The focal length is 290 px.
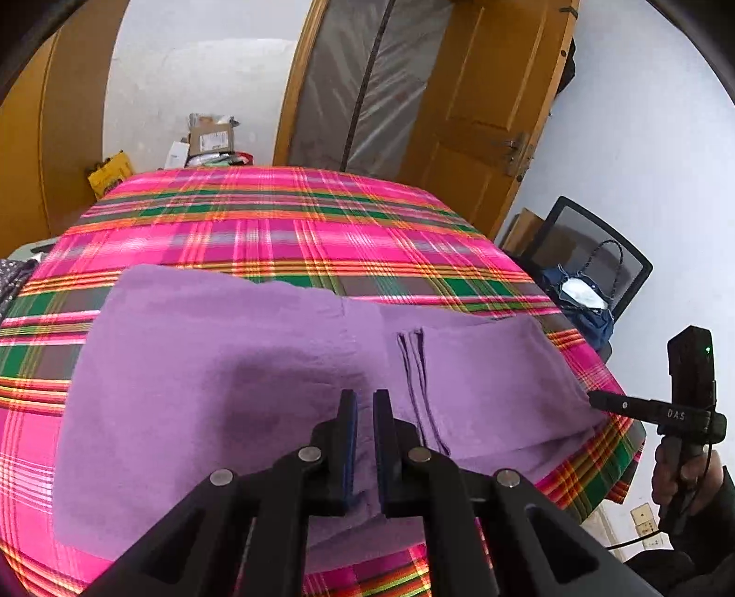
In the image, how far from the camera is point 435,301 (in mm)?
300

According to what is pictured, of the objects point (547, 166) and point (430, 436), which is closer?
point (430, 436)

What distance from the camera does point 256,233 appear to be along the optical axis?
12.74 inches

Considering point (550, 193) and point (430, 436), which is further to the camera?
point (550, 193)

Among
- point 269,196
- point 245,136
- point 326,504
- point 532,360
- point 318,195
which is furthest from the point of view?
point 245,136

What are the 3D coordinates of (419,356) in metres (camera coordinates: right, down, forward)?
(0.037, 0.041, 0.198)

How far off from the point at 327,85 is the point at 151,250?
1.56 metres

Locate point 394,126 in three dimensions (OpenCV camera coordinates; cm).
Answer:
(17.1, -110.7, 159.0)

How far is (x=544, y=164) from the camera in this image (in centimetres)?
97.3

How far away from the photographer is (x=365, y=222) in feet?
1.41

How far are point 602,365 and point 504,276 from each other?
0.21 meters

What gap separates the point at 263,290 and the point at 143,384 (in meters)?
0.11

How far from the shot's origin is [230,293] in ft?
0.59

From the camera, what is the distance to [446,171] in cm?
126.7

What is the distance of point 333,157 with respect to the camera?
5.309ft

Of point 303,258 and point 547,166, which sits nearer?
point 303,258

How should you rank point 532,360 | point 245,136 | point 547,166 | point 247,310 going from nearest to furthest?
point 247,310, point 532,360, point 547,166, point 245,136

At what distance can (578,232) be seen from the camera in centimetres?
76.5

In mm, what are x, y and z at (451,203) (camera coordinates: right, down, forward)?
(385, -443, 1225)

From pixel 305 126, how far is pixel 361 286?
5.080 feet

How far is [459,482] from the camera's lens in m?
0.06

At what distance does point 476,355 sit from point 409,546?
15.1cm

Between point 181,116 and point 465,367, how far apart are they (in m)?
1.49
